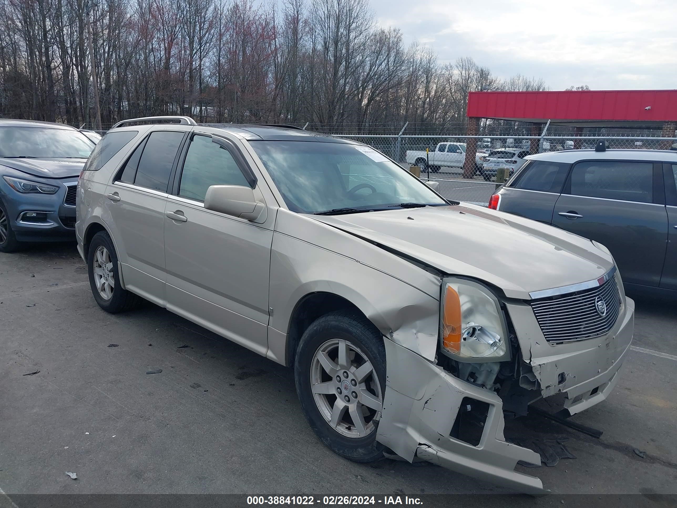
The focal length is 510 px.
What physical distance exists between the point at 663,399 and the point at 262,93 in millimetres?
34502

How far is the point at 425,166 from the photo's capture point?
1783 cm

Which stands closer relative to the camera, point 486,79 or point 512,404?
point 512,404

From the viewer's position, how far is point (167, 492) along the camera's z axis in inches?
103

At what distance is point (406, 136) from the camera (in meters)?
11.0

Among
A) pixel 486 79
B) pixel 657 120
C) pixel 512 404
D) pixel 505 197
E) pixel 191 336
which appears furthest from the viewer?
pixel 486 79

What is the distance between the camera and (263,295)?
3307 mm

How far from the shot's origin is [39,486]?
8.64 feet

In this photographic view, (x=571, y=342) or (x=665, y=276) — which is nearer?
(x=571, y=342)

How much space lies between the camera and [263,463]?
9.47 ft

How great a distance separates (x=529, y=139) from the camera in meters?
9.81

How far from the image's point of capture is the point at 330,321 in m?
2.85

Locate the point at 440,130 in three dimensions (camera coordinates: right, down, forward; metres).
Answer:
(7.24, -8.71, 36.41)

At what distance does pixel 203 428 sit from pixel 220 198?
57.2 inches

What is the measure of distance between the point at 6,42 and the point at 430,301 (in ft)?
130

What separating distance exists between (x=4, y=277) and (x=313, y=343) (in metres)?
5.43

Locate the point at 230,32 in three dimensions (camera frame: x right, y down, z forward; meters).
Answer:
(-7.51, -15.31, 35.66)

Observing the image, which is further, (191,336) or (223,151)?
(191,336)

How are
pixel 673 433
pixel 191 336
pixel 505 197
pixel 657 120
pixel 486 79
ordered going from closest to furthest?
pixel 673 433
pixel 191 336
pixel 505 197
pixel 657 120
pixel 486 79

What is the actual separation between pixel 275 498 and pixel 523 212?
4.99 m

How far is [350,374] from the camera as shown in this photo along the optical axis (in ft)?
9.23

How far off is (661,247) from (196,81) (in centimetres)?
3461

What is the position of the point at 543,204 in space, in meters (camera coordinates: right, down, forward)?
(2.53, -0.61, 6.33)
